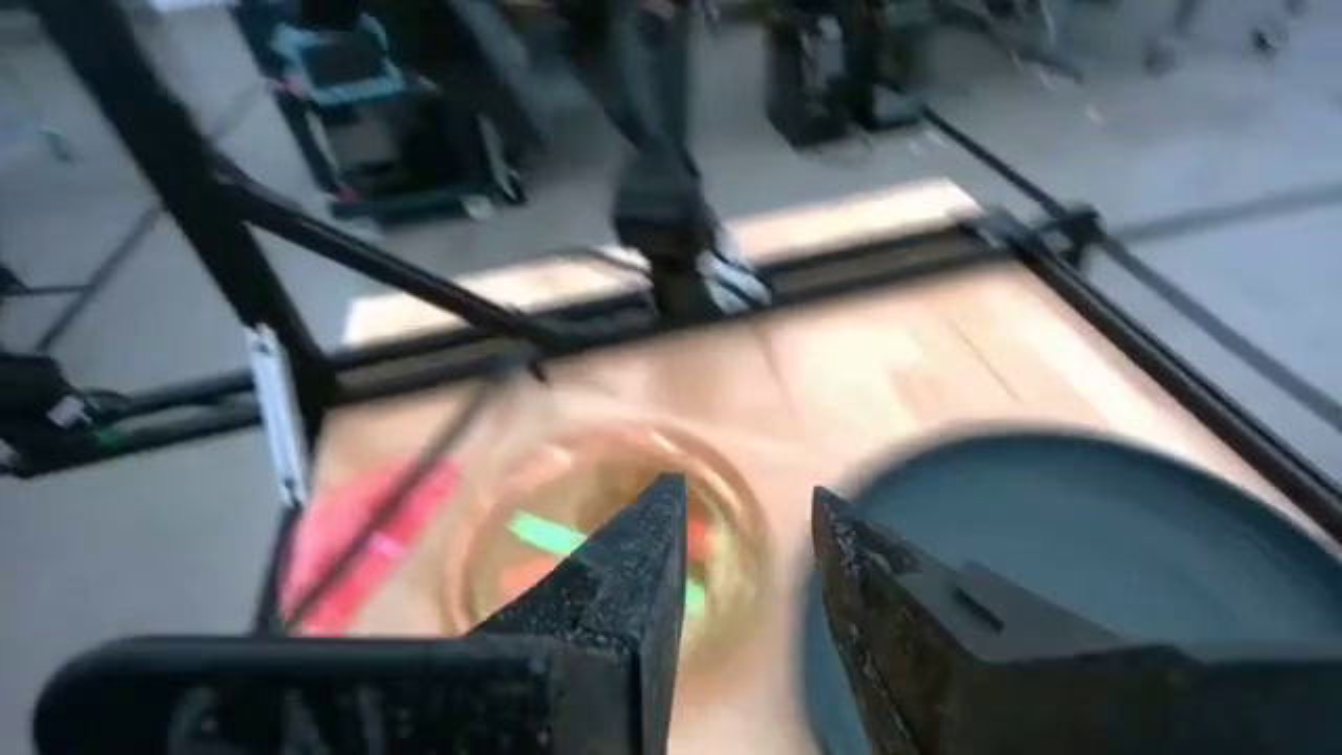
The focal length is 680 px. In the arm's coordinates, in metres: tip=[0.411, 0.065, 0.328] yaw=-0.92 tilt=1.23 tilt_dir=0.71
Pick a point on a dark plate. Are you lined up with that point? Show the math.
Dark plate: at (1116, 531)
Going straight down, the gripper lands: below the picture
Gap right in the picture: about 0.140 m
Gap up in the picture: about 0.090 m
Picture right, in the arm's axes = (cos(yaw), sin(yaw)) = (cos(-0.92), sin(-0.92)) = (0.606, -0.796)
Picture up, in the arm's axes = (-sin(yaw), cos(yaw)) = (0.796, 0.606)
Move = gap right * picture right + gap up * picture up = 0.140 * (0.606, -0.796) + 0.090 * (0.796, 0.606) = (0.156, -0.057) m
New position = tip + move = (0.411, 0.065) + (0.156, -0.057) = (0.567, 0.008) m
Distance to move = sqrt(0.156^2 + (-0.057)^2) = 0.166 m
Lined up (within 0.02 m)? 0.166 >= 0.02, so no
